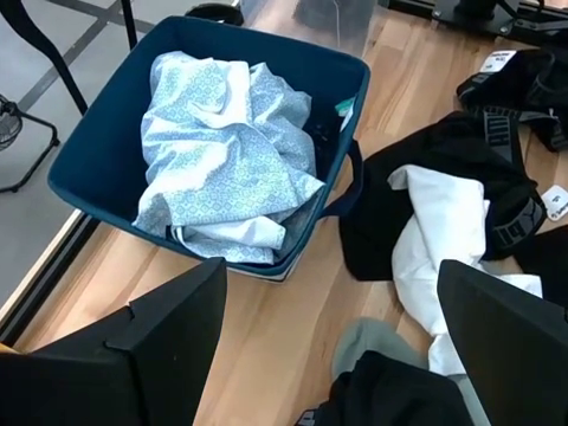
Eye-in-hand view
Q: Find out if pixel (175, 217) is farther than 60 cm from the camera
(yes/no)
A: no
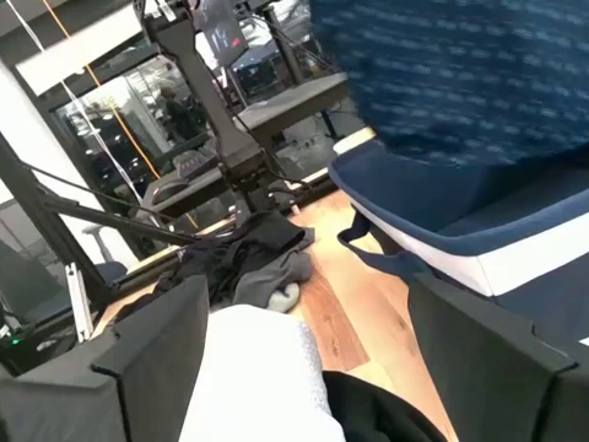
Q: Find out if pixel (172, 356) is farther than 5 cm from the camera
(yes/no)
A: yes
